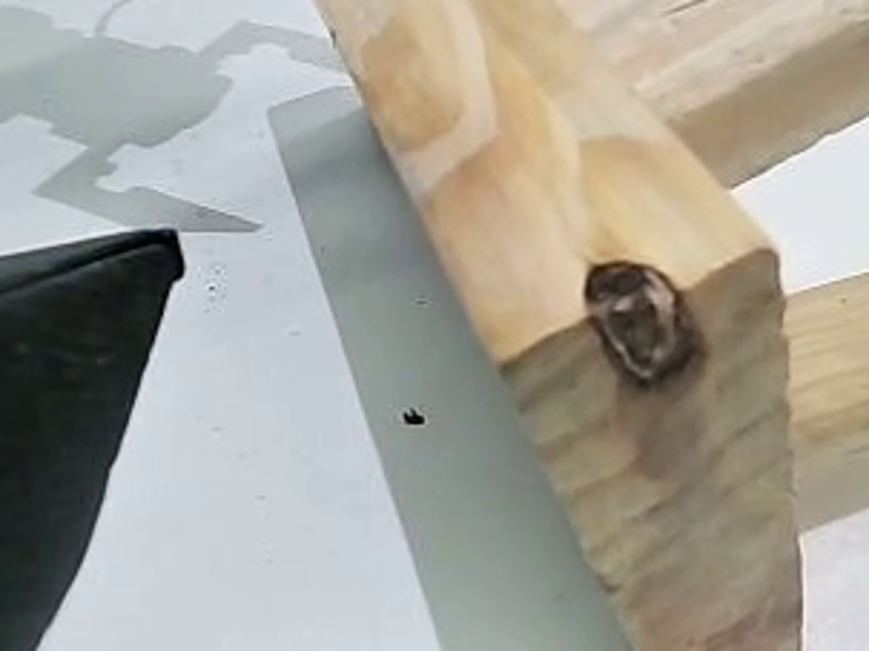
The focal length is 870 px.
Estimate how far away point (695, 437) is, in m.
0.09
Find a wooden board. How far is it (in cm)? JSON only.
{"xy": [618, 288], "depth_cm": 7.3}
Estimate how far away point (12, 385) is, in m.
0.07
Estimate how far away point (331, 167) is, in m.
0.30
